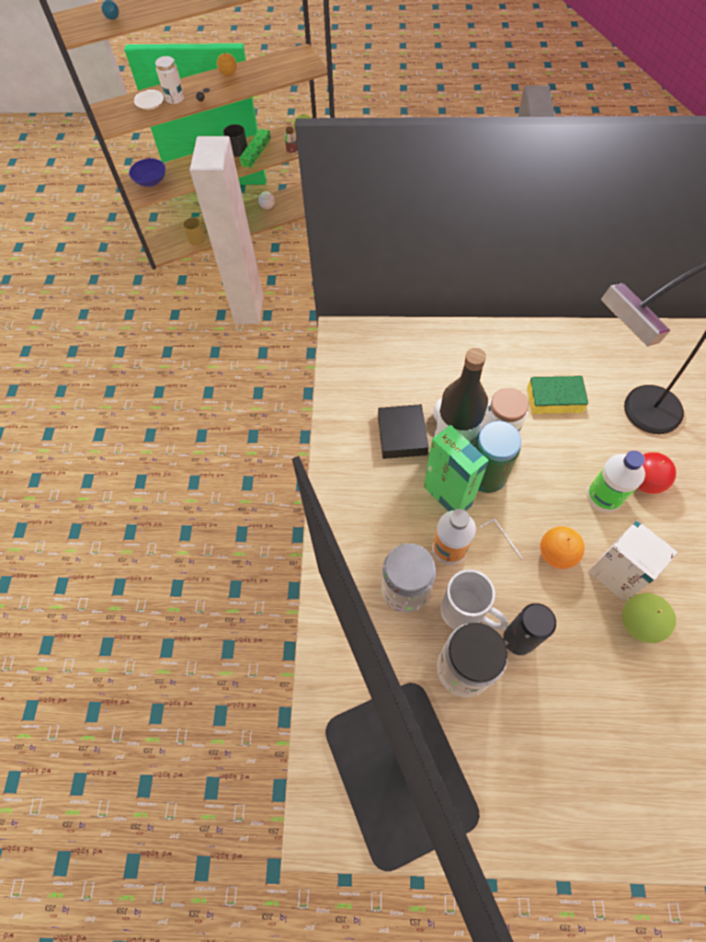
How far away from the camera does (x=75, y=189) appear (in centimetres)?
287.4

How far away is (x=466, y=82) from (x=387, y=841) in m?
3.475

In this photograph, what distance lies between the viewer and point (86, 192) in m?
2.861

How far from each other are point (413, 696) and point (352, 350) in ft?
2.276

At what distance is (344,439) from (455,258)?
1.396 ft

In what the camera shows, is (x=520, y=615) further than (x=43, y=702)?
No

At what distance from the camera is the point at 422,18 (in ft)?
11.343

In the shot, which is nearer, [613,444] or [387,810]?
[387,810]

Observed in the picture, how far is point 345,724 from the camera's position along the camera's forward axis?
94.6 cm

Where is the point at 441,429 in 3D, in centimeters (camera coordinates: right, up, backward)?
(15.2, 7.2, -105.0)

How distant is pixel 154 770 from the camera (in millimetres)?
1743

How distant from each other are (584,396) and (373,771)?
30.32 inches

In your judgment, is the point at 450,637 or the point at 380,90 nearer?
the point at 450,637

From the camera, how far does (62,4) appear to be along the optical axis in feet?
8.847

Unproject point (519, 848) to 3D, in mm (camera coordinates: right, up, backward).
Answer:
(238, -539, -875)

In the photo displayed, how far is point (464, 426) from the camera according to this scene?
3.298 feet

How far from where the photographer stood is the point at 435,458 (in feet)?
3.334
